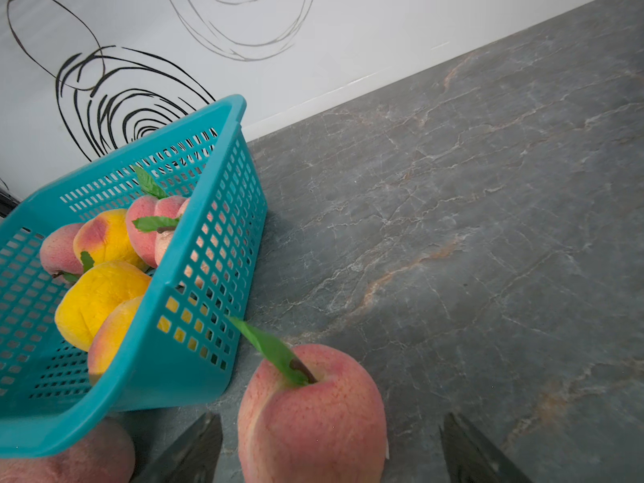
If a hook dragged the green leaf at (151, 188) horizontally until it lined up with the picture's centre, would it move right or left?
A: right
B: left
A
To slide the green leaf to the nearest side edge of the photo, which way should it move, left or right?
A: left
B: right
A
Suppose the arm on whichever side of the frame is closer handles the turquoise basket at (27, 403). Is that the left-side arm?
A: yes
B: no
A
If the two vertical halves of the frame changed places, would the part of the turquoise basket at (27, 403) be found to the left of the centre line?
A: no
B: yes
A
